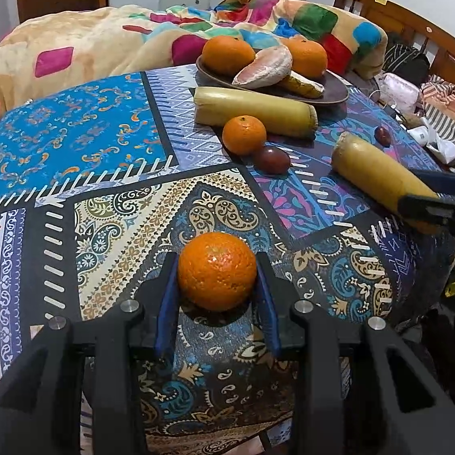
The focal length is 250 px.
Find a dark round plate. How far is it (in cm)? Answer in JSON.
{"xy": [336, 92], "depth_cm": 26.9}
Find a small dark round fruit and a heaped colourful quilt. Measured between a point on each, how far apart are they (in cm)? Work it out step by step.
Small dark round fruit: at (269, 159), depth ≈ 17.3 cm
Heaped colourful quilt: at (55, 52), depth ≈ 39.3 cm
Difference across the image ≈ 49.8 cm
Depth difference = 39.3 - 17.3 = 22.0 cm
Distance = √(difference across the image² + depth difference²) = √(49.8² + 22.0²) = 54.4 cm
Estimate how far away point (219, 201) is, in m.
0.158
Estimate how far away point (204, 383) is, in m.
0.087
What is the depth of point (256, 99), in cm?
19.5
